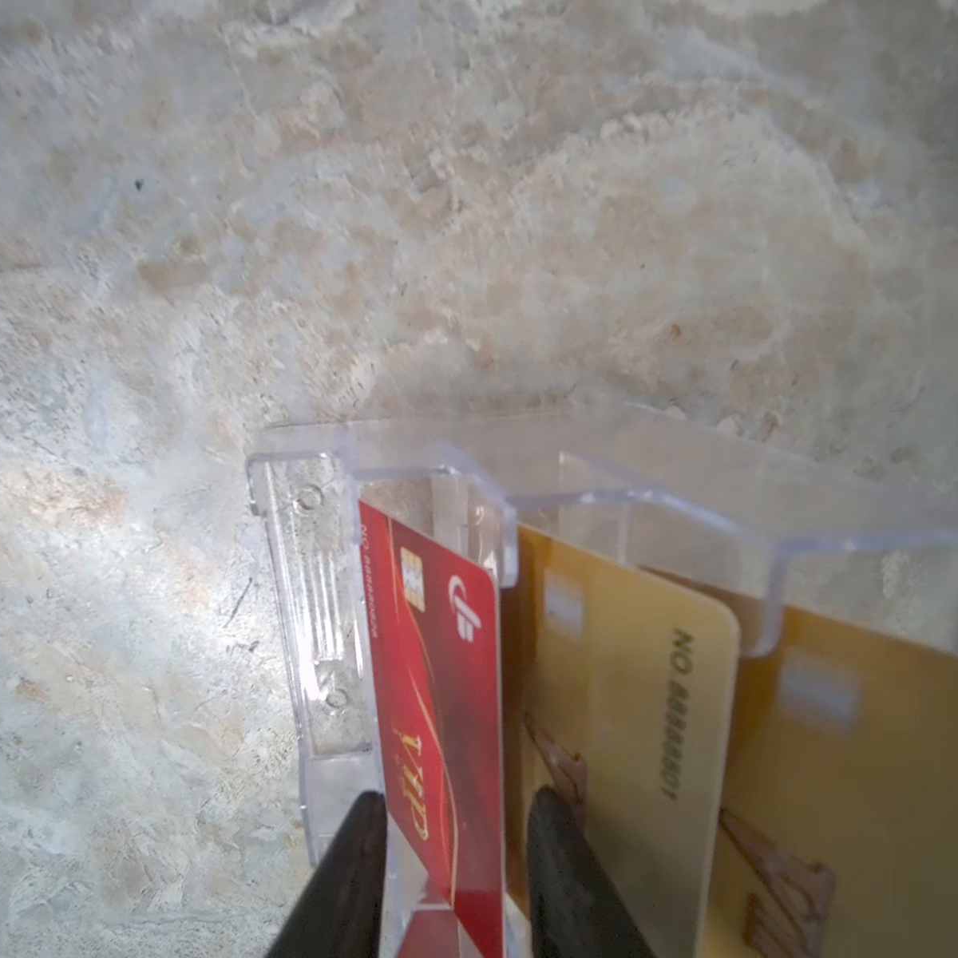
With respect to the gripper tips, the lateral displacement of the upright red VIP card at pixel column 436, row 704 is 1 mm to the left.
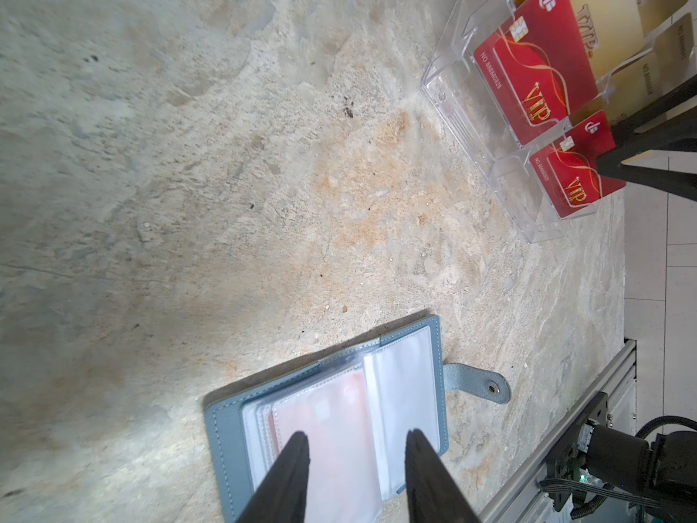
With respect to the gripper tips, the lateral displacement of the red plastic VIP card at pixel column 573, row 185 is 203 mm to the right.
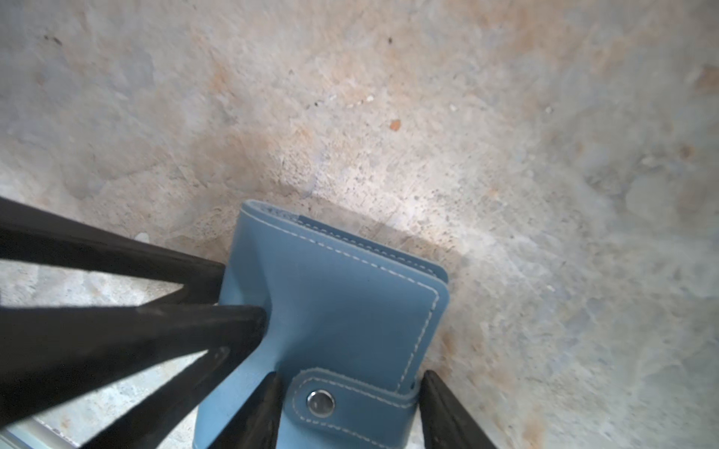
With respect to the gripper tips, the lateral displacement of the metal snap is 8 mm to the left.
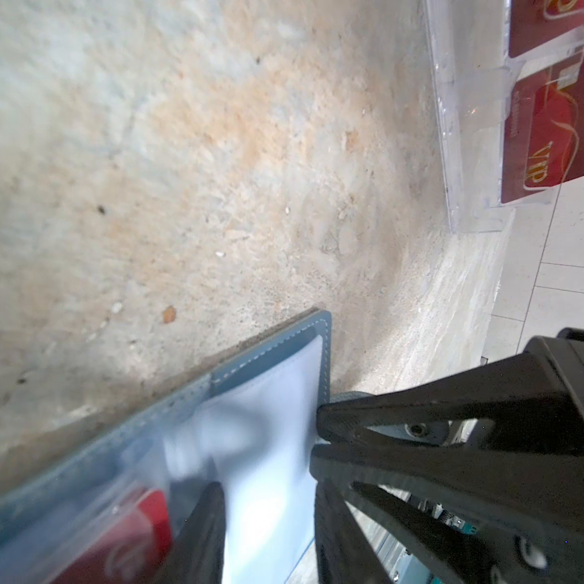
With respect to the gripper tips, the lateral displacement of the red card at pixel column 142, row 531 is 26 mm to the left.
